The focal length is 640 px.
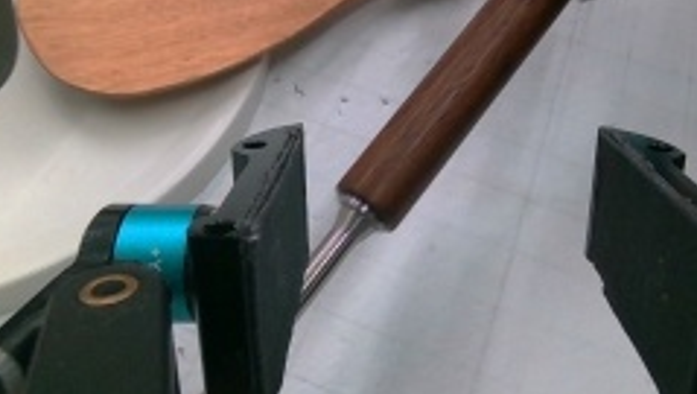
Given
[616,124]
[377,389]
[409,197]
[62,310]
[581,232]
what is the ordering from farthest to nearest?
[616,124] → [581,232] → [377,389] → [409,197] → [62,310]

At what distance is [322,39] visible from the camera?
0.769 feet

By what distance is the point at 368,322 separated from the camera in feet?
0.59

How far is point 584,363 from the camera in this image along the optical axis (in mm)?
177

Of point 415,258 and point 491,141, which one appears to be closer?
point 415,258

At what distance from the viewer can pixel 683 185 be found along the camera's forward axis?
3.19 inches

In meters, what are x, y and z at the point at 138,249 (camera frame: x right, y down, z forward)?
(-0.026, 0.006, 0.081)

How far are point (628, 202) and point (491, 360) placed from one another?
0.315 feet

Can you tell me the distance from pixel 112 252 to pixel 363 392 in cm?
10.5

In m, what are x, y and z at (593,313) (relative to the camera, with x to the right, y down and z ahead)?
(0.072, 0.034, 0.184)

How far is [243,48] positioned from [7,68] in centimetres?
7.2

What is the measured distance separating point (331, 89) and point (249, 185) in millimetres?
141

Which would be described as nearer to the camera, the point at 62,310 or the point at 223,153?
the point at 62,310

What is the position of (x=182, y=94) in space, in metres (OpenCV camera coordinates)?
(-0.053, -0.033, 0.204)

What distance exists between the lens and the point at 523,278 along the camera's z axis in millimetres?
189

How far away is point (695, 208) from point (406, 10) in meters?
0.19

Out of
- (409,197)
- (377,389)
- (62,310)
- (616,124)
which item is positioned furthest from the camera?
(616,124)

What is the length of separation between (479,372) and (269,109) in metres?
0.11

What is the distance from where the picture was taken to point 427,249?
19.2 cm

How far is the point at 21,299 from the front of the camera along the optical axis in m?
0.17

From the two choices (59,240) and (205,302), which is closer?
(205,302)

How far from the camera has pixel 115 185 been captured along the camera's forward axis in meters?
0.19

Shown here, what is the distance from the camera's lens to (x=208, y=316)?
7.8 centimetres
